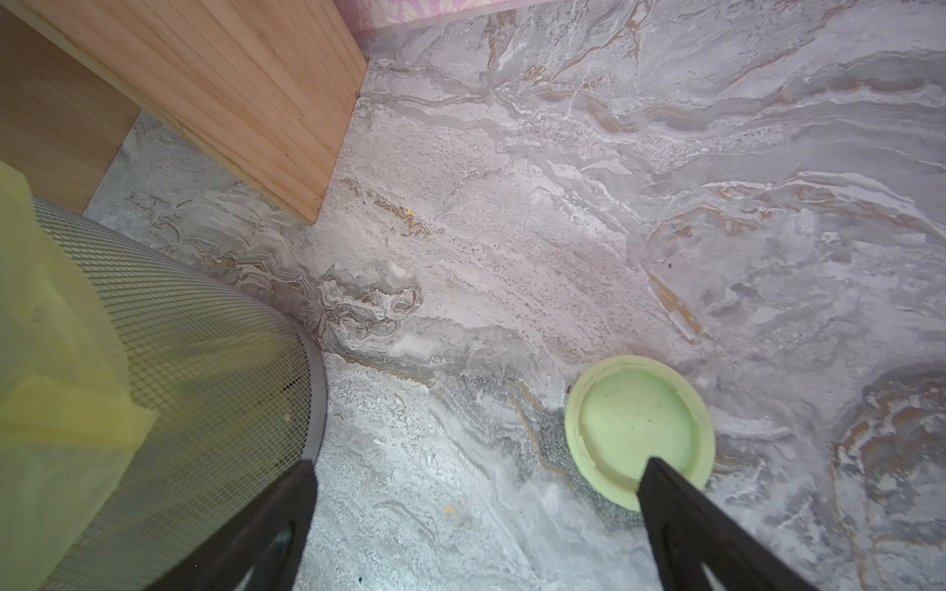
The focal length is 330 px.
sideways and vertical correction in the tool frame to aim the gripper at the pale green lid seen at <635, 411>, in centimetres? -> 9.7 centimetres to the right; 6.4 centimetres down
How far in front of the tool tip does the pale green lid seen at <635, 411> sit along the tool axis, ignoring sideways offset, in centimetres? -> about 8.8 centimetres
